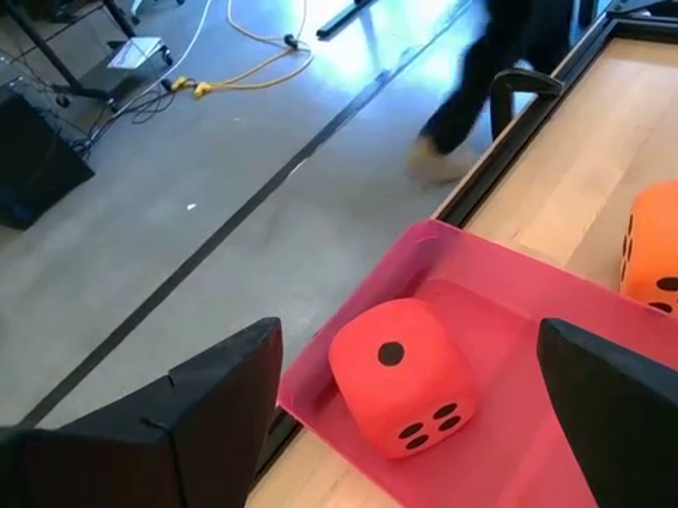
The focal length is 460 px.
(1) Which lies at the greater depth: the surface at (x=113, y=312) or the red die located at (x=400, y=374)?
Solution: the surface at (x=113, y=312)
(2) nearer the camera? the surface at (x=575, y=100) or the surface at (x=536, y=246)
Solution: the surface at (x=536, y=246)
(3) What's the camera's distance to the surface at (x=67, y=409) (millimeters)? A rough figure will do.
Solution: 1579 millimetres
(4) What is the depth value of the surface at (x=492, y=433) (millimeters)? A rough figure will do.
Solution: 321 millimetres
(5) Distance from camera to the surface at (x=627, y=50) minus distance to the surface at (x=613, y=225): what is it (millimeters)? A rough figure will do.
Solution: 163 millimetres
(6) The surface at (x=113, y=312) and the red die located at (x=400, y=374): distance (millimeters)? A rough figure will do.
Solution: 1793 millimetres
